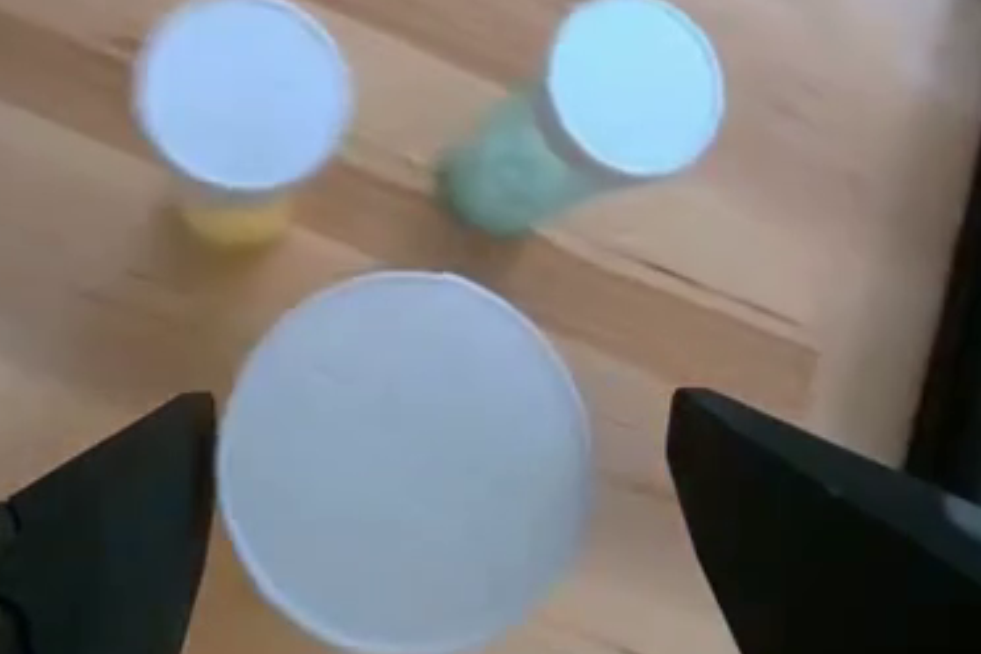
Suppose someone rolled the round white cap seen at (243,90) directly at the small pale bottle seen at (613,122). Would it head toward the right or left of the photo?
Right.

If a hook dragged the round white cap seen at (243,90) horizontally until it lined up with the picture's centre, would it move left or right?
Right.

